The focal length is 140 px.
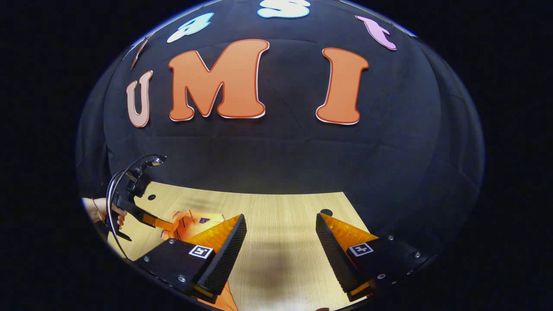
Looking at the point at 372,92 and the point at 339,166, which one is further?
the point at 339,166

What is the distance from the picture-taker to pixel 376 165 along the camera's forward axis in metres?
0.49

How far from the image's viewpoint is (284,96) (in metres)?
0.36

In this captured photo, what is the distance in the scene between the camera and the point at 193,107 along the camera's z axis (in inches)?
13.78

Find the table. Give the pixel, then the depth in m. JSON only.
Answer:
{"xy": [281, 207], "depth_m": 0.541}

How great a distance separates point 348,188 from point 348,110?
1.388ft

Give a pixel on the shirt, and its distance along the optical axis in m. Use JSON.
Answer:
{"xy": [190, 221], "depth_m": 0.397}

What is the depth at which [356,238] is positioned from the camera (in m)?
0.08

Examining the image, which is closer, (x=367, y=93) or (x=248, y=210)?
(x=367, y=93)

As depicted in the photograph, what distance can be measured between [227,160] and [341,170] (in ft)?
1.49

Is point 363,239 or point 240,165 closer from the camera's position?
point 363,239

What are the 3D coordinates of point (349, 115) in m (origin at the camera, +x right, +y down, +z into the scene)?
(0.233, -0.158, 0.386)

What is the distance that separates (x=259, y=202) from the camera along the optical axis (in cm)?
56.9

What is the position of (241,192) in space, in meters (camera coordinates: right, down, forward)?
(-0.164, 0.177, 0.605)

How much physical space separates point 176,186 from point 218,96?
58.3cm

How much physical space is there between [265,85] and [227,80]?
0.11 metres

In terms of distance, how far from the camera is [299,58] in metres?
0.29

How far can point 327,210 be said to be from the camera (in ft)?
1.67

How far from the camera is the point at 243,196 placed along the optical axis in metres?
0.60
